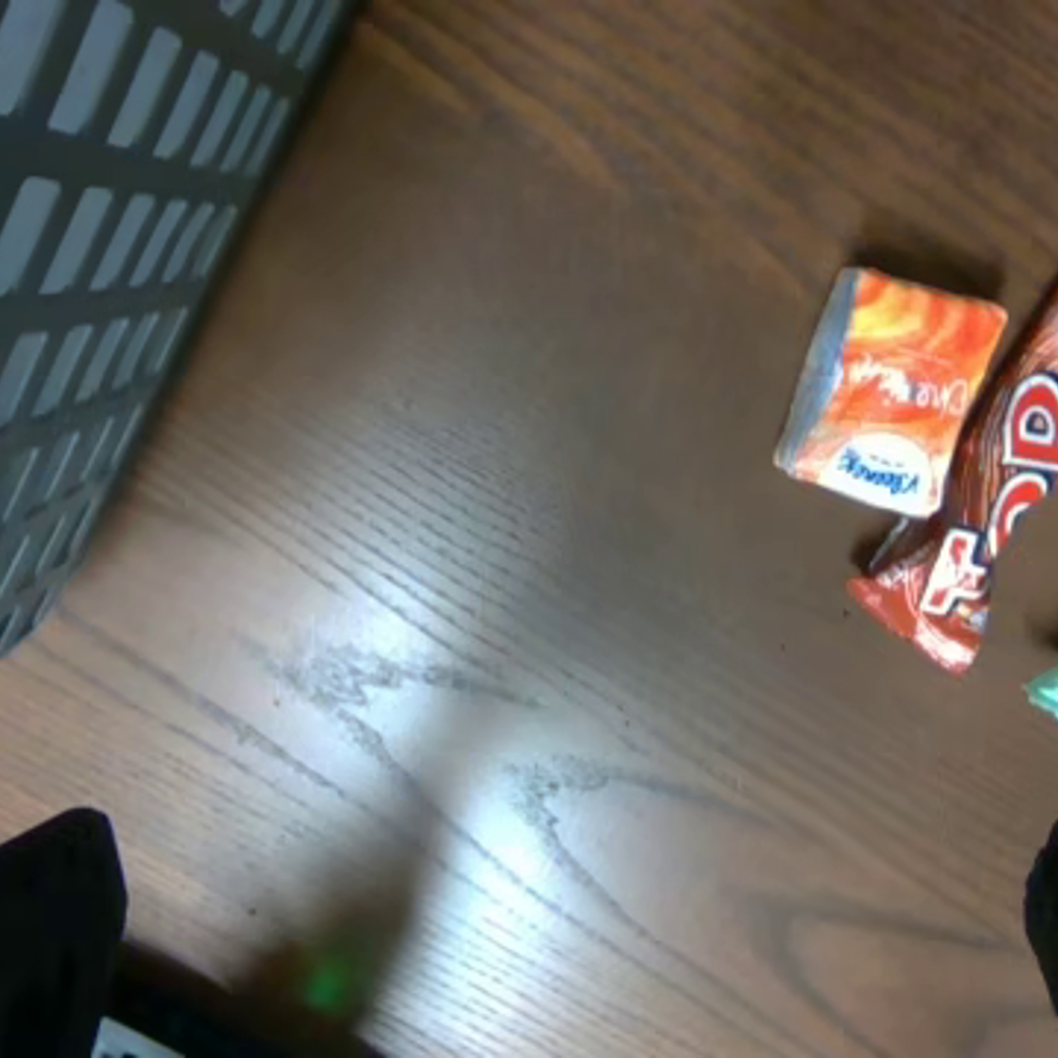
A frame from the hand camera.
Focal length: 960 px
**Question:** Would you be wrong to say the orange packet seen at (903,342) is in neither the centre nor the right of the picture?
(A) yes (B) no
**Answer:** (A)

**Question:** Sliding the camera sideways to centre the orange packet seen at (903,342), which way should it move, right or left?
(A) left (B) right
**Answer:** (B)

